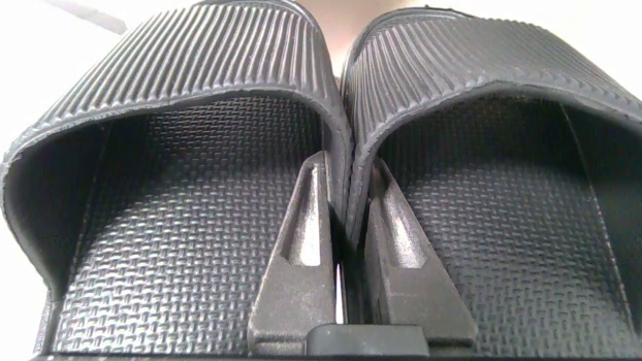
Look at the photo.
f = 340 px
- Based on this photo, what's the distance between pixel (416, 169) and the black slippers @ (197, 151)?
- The distance is about 0.114 m.
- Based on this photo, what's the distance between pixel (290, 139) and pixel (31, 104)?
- The distance is about 1.144 m.
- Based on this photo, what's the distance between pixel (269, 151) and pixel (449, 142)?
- The distance is about 0.095 m.
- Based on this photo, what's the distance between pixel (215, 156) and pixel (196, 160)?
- The distance is about 0.010 m.
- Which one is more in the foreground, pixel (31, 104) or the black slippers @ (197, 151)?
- The black slippers @ (197, 151) is closer.
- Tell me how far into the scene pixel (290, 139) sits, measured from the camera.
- Roughly 0.177 m.
